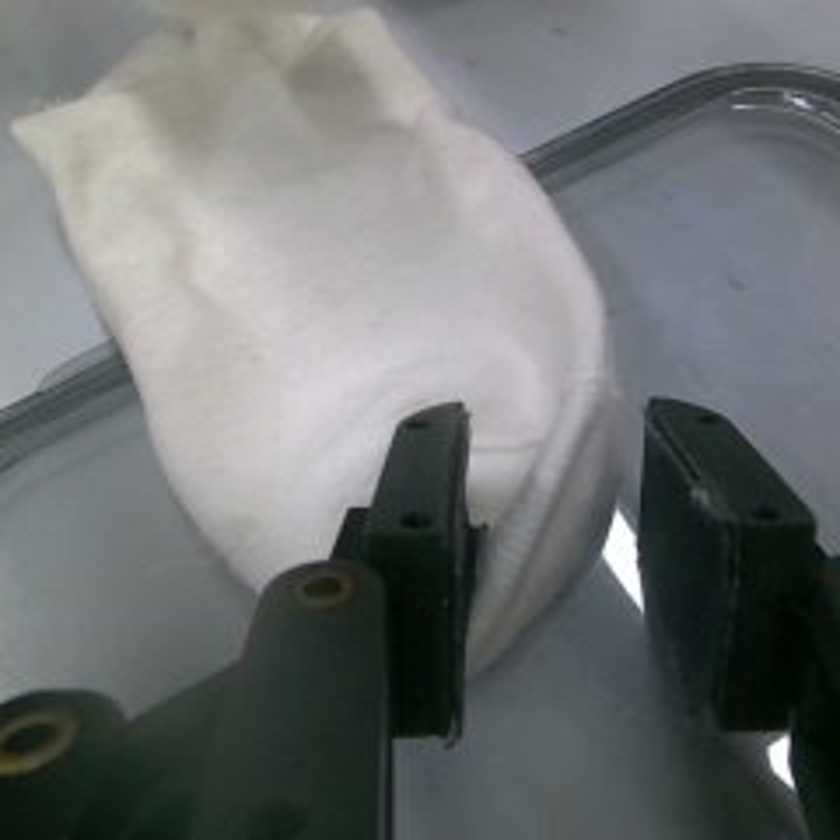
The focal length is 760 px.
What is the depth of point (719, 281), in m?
0.135
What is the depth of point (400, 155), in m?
0.137
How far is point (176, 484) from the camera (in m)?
0.119
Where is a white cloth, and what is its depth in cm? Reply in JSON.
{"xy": [334, 260], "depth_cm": 13.0}
